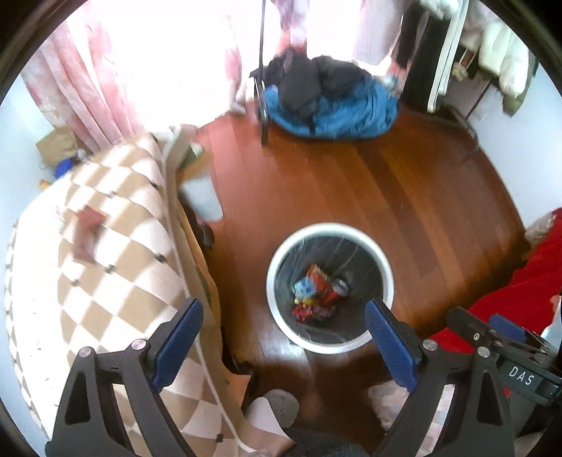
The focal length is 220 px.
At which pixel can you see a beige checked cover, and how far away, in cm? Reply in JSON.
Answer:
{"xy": [105, 281], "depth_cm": 20.2}

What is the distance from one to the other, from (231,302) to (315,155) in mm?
639

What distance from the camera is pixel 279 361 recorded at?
1.834 ft

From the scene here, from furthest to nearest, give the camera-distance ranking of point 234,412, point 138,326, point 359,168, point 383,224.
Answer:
1. point 359,168
2. point 383,224
3. point 234,412
4. point 138,326

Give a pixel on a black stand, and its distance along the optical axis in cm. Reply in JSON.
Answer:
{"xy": [262, 70], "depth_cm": 70.4}

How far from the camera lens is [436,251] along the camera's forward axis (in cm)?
70.3

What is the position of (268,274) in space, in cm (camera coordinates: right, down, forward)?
(-2.5, 6.3, 38.2)

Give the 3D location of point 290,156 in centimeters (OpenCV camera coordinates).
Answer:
(3.2, -32.9, 81.7)

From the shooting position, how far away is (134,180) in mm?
255

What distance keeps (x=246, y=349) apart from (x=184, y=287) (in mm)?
408

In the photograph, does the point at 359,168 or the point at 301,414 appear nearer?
the point at 301,414

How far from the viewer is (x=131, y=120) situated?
681mm

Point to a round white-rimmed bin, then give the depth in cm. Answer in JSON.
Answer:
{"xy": [281, 253], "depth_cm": 39.5}

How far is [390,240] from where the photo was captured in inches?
27.88

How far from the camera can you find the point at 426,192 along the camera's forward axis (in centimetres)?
80.1

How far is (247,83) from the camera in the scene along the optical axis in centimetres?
81.1

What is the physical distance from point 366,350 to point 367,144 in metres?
0.849

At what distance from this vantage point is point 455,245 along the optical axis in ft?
2.353

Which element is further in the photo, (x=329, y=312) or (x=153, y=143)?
(x=329, y=312)

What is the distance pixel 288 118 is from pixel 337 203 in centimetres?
37.2
